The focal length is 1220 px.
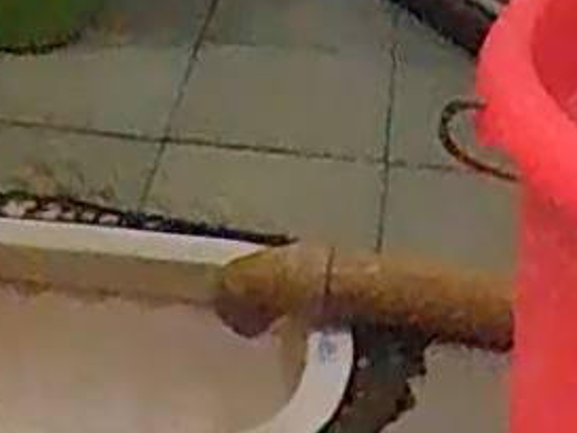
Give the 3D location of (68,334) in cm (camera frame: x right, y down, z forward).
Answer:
(-18.9, 10.2, 104.2)

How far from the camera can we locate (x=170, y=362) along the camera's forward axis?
1.031 m

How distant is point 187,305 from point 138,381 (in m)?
0.086

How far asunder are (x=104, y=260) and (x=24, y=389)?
155mm

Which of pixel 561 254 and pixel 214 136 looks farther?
pixel 214 136

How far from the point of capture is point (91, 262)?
1.005m

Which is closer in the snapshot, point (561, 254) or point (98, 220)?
point (561, 254)

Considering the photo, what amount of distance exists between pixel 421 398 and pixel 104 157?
378 mm

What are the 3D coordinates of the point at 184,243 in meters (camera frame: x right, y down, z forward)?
(-0.086, 0.023, 1.006)

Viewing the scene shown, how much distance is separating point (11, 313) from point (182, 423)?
0.570 ft

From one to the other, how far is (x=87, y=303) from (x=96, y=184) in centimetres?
11.4

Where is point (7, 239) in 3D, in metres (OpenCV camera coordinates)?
(-0.235, 0.020, 1.005)

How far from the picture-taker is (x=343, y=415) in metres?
0.834

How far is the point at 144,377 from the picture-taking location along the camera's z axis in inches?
41.05

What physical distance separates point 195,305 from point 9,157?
0.228 metres

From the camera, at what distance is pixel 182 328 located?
3.333 feet

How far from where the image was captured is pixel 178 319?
3.331 feet

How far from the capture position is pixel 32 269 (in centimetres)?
101.7

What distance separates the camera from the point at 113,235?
1004 millimetres
